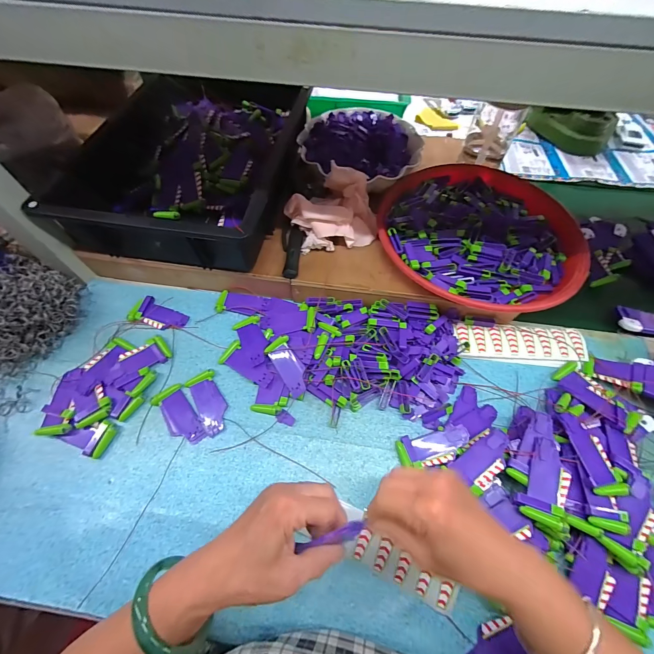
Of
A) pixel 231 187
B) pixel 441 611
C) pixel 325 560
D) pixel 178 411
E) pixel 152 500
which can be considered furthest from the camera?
pixel 231 187

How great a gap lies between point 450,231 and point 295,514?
0.44 meters

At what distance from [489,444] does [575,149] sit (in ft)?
2.70

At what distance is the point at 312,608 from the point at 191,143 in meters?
0.71

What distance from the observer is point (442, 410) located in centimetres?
42.1

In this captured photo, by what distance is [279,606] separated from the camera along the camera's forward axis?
32.8 cm

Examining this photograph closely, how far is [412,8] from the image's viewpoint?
218 mm

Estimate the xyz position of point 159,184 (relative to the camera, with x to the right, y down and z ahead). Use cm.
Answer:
(-28.1, -24.0, 51.0)

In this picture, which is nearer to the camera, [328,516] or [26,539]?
[328,516]

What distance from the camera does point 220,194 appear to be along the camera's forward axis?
20.18 inches

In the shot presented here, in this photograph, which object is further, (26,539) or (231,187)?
(231,187)

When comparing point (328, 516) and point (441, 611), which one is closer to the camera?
point (328, 516)

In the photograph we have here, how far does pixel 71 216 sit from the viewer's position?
1.402 ft

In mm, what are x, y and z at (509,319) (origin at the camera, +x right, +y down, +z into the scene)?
(289, -11, 480)

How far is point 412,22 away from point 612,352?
52.5 cm

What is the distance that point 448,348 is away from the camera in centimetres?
44.9

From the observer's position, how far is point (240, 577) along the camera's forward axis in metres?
0.23

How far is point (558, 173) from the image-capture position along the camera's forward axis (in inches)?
27.89

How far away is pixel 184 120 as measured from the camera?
1.872 feet

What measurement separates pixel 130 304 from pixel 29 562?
0.34 meters

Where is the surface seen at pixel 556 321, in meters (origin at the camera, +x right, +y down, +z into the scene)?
(0.397, -0.010, 0.524)

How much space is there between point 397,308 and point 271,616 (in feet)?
1.32

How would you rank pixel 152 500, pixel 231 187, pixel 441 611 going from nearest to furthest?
pixel 441 611, pixel 152 500, pixel 231 187
